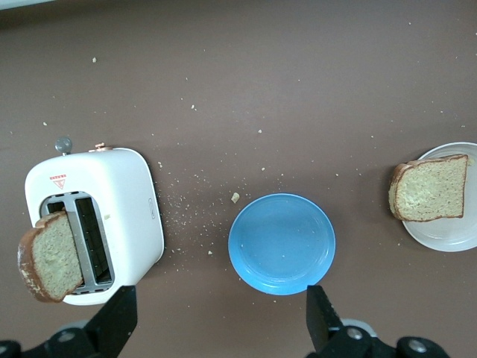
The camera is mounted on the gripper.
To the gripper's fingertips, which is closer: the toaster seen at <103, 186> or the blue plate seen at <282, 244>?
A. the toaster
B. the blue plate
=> A. the toaster
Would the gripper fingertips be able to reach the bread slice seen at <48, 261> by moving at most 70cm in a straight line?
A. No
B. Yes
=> B. Yes
